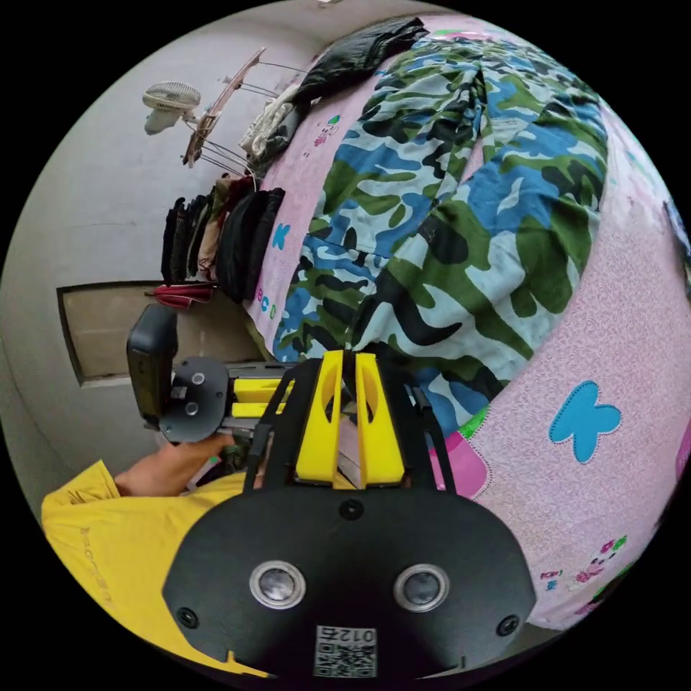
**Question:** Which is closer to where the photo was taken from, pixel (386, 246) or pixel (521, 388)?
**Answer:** Comparing pixel (386, 246) with pixel (521, 388), the nearer to the camera is pixel (521, 388).

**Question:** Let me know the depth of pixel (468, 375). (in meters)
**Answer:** Relative to the camera, pixel (468, 375) sits at a depth of 0.205 m.

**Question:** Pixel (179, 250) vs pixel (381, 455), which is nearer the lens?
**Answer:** In the depth comparison of pixel (179, 250) and pixel (381, 455), the closer one is pixel (381, 455).

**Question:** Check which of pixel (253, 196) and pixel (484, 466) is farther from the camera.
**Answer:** Of pixel (253, 196) and pixel (484, 466), the camera is farther from pixel (253, 196).

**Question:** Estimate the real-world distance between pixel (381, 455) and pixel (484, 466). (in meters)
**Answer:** The distance from pixel (381, 455) to pixel (484, 466) is 0.247 m.

